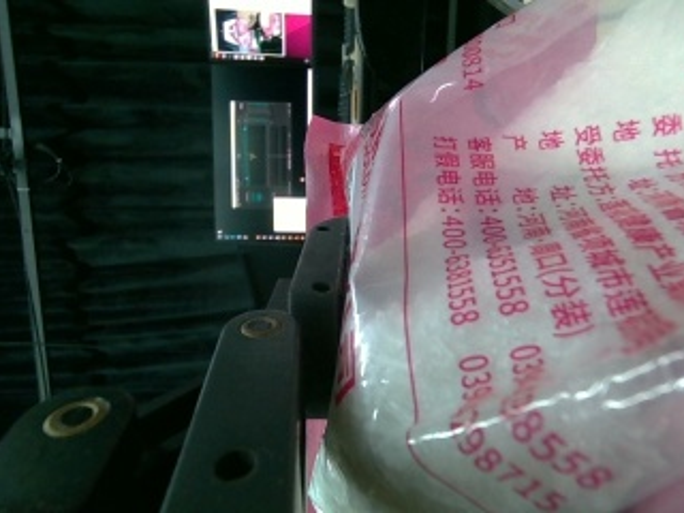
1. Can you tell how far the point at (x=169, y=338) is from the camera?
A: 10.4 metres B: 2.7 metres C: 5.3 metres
B
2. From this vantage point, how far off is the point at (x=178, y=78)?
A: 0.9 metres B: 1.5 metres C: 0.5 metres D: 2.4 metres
D
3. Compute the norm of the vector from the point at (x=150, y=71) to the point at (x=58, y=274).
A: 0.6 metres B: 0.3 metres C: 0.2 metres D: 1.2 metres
D
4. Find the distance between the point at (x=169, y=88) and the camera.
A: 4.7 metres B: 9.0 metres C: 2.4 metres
C
